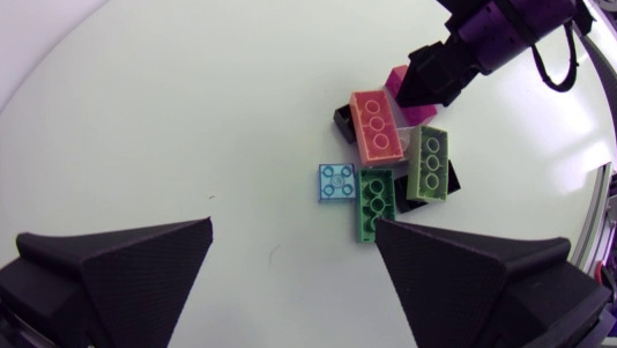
depth reading for the surface at [95, 192] - 9.1 inches
the surface at [350, 252] ↔ the surface at [215, 54] distance - 10.5 inches
nearer the camera, the surface at [160, 164] or the surface at [215, 54] - The surface at [160, 164]
